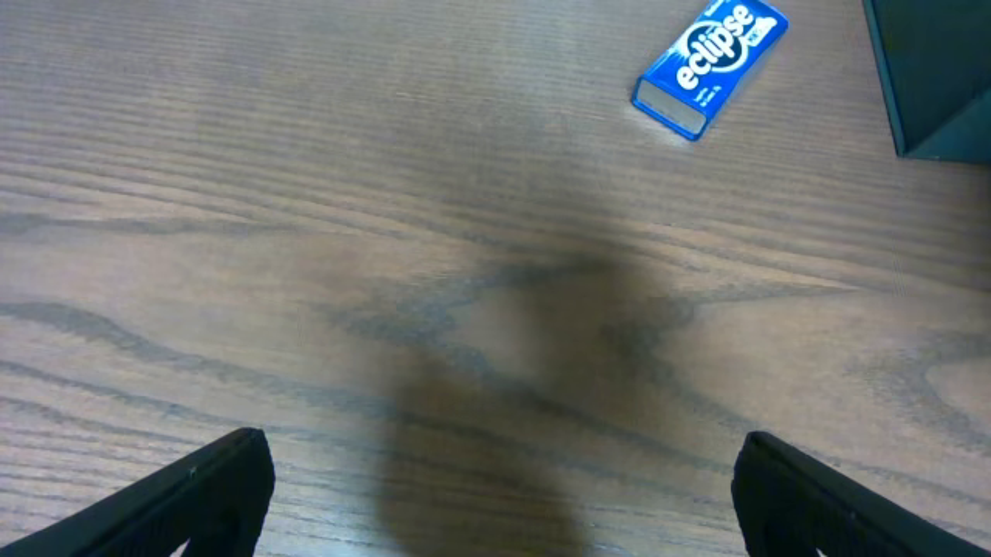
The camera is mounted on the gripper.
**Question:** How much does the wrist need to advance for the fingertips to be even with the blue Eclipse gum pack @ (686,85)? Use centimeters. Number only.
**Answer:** 17.2

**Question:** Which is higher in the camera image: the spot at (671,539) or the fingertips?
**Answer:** the fingertips

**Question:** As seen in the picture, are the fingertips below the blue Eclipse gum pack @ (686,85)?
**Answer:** yes

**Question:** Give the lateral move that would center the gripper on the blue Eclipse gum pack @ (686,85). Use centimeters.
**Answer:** right by 8.5

